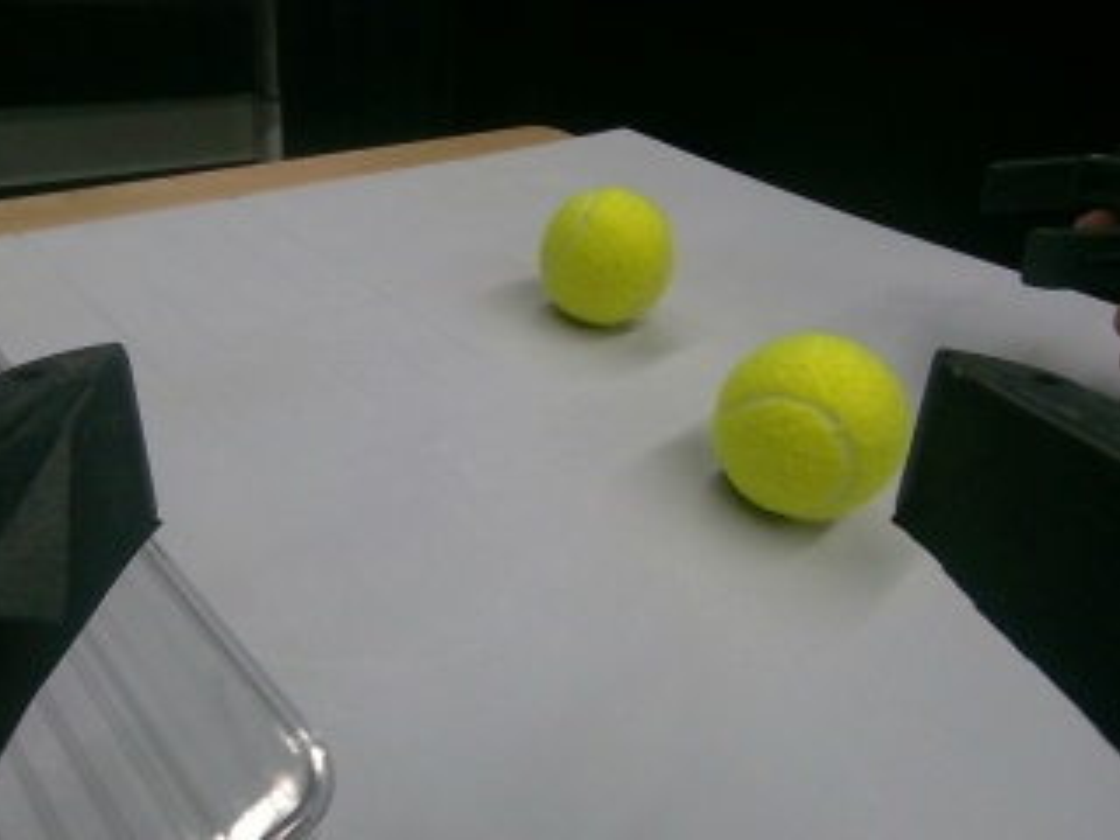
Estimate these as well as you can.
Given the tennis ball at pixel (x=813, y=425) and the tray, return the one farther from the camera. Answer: the tennis ball
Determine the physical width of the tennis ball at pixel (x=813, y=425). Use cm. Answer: about 6.4 centimetres
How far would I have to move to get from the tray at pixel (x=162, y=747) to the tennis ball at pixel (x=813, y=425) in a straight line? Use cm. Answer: about 20.7 centimetres
